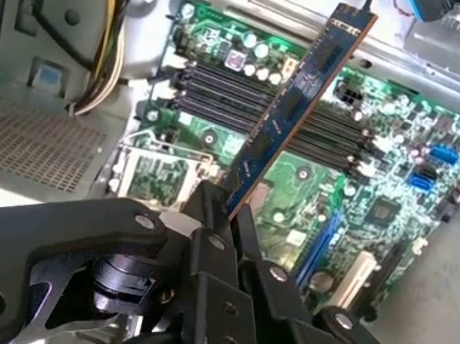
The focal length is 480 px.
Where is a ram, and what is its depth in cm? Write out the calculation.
Pixel: (296, 97)
Edge pixels: (226, 204), (359, 9)
Apparent span = √((359 - 226)² + (204 - 9)²) = 236 px
Physical span ≈ 6.8 cm
Distance from the camera = focal length × physical span / apparent span = 480 × 6.8 / 236 = 13.8 cm
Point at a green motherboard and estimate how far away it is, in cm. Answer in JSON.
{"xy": [395, 122], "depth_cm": 33.8}
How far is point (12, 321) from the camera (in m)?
0.07
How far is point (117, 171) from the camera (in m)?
0.33
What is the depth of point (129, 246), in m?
0.10
